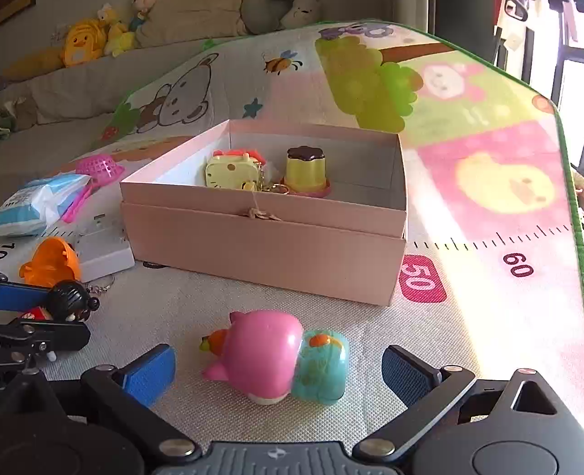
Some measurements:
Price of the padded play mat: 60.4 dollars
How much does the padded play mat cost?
The padded play mat costs 60.4 dollars.
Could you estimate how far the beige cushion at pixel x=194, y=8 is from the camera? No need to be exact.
The beige cushion at pixel x=194, y=8 lies at roughly 111 centimetres from the camera.
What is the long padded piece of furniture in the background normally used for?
Sitting or lounging
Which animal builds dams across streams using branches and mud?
The beaver
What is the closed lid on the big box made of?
The box has no lid on; it's open
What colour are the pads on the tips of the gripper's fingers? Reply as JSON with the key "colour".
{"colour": "blue"}
